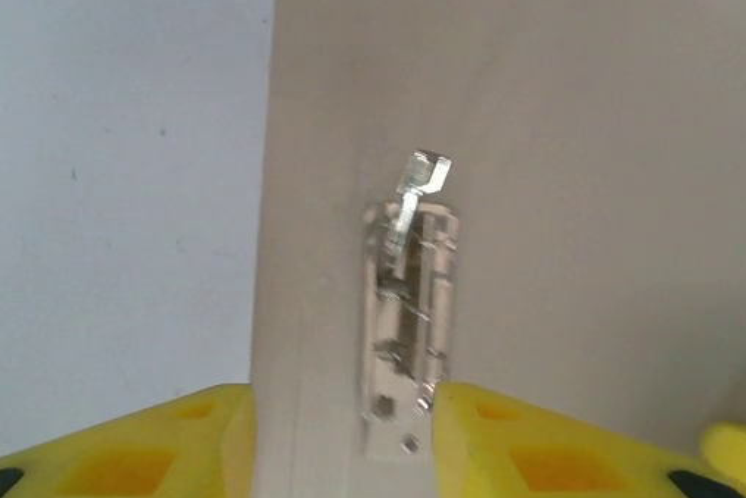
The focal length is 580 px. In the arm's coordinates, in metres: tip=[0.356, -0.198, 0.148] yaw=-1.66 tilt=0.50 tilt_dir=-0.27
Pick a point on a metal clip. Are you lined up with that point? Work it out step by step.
Metal clip: pixel (410, 285)
Going straight down, the gripper lands at: (312, 302)
Offset right in the image ≈ 0.039 m
Offset up in the image ≈ 0.006 m
Image right, in the arm's axes = (cos(yaw), sin(yaw)) = (cos(-1.66), sin(-1.66)) = (-0.089, -0.996)
Image up, in the arm's axes = (-sin(yaw), cos(yaw)) = (0.996, -0.089)
Move = offset right × image right + offset up × image up = 0.039 × (-0.089, -0.996) + 0.006 × (0.996, -0.089) = (0.003, -0.039) m
Goal = tip + move = (0.356, -0.198) + (0.003, -0.039) = (0.359, -0.237) m
Length of the move = √(0.003² + (-0.039)²) = 0.039 m
Lined up (within 0.02 m)? 0.039 ≥ 0.02, so no
